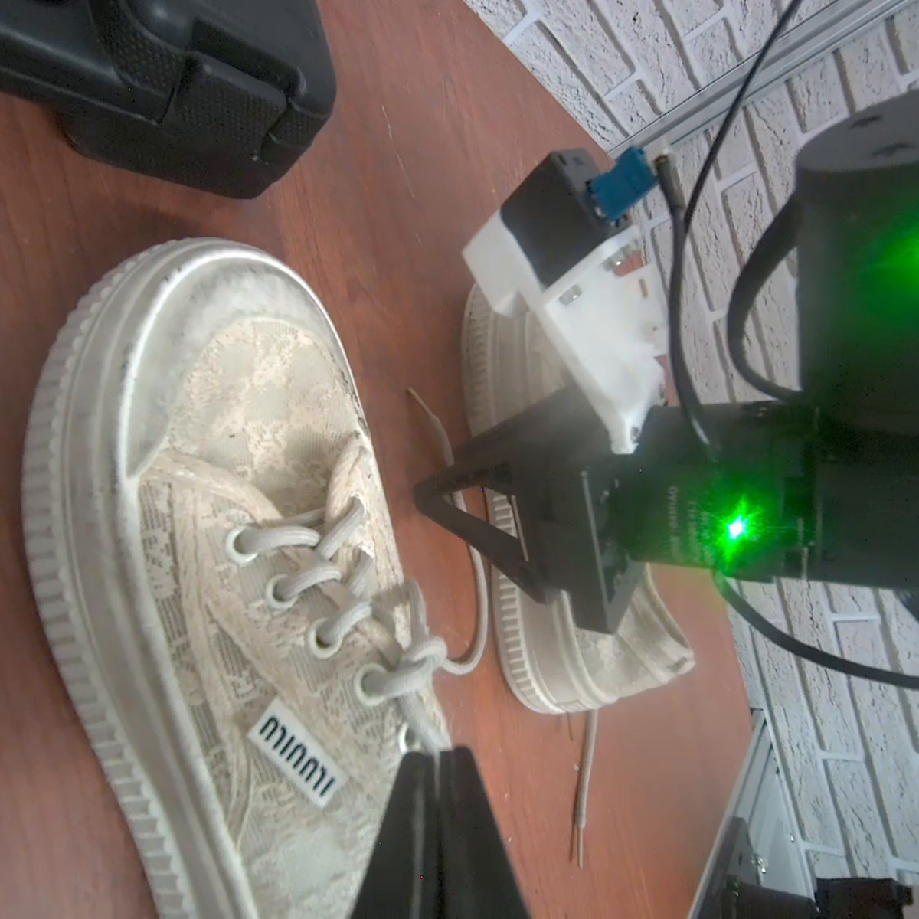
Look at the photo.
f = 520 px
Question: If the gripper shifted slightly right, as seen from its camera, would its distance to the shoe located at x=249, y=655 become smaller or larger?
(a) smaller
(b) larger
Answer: (b) larger

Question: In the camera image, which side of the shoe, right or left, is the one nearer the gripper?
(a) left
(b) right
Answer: (b) right

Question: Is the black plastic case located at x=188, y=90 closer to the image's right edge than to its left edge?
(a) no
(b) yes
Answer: (a) no

